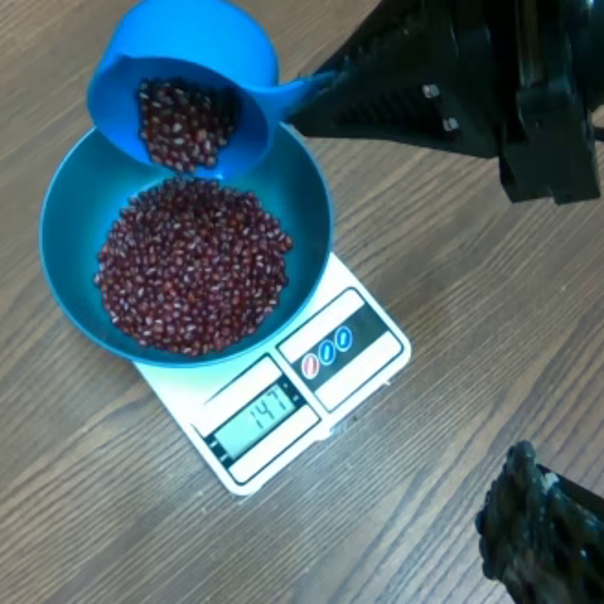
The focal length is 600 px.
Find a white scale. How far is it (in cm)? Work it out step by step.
Location: (258, 404)
Edge pixels: (187, 434), (371, 296)
Apparent span = √((371 - 187)² + (434 - 296)²) = 230 px
Actual span ≈ 15.2 cm
Distance = focal length × actual span / apparent span = 600 × 15.2 / 230 = 39.7 cm
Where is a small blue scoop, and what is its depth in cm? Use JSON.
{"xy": [188, 39], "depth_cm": 23.7}
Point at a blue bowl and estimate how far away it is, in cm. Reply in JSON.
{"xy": [98, 179], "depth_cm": 38.0}
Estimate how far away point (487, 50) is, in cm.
17.7
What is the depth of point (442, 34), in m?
0.180
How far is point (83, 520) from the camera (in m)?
0.387
